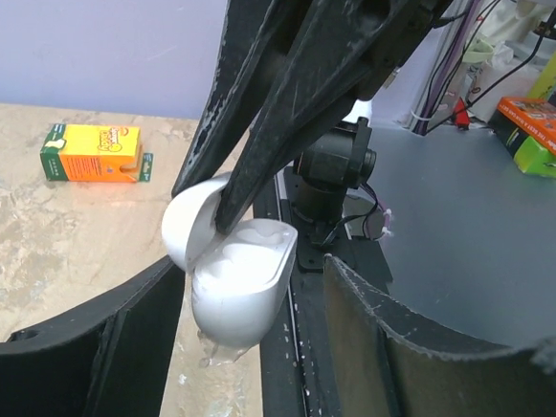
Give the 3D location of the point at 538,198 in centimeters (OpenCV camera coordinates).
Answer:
(43.8, -1.7, 62.6)

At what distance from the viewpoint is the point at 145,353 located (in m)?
0.101

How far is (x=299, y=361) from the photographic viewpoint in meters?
0.363

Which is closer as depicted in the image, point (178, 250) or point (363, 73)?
point (178, 250)

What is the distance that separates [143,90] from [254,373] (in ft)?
1.766

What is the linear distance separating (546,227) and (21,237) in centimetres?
72.2

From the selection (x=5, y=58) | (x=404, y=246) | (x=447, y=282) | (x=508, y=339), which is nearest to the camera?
(x=508, y=339)

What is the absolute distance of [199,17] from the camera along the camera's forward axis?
600 millimetres

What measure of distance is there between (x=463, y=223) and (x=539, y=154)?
0.242m

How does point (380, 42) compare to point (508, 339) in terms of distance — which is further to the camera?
point (508, 339)

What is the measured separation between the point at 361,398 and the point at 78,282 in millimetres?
377

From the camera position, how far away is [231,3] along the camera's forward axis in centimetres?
9.9

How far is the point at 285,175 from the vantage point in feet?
1.864

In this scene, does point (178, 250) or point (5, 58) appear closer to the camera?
point (178, 250)

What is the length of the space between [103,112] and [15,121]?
13.3cm

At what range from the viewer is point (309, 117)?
0.354 ft

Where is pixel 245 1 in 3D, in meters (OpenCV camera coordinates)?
(-0.009, -0.055, 0.098)

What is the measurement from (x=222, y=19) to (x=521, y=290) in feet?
1.926

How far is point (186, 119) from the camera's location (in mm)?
666

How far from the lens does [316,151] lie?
39.9 centimetres

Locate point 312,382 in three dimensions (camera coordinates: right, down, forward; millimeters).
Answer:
(32, 161, 347)

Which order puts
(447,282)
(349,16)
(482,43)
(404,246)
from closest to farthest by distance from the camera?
(349,16) < (447,282) < (404,246) < (482,43)

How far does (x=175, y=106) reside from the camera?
0.696m
